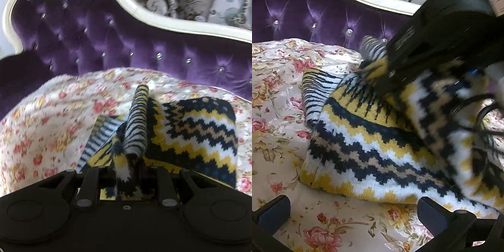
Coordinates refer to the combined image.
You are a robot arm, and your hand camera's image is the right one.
1. Is the spot at (335, 19) set back farther from the camera than the spot at (435, 191)?
yes
2. How far is the spot at (276, 157) from me, looking through this camera?
15.6 cm
3. Assess if the spot at (404, 2) is at a larger distance from the camera than the purple tufted sofa at (257, 11).
yes
4. Which is the more distant of the spot at (293, 215) and the spot at (258, 21)?
the spot at (258, 21)
5. From where this photo was taken, how far away is the spot at (314, 197)?
14.0 cm
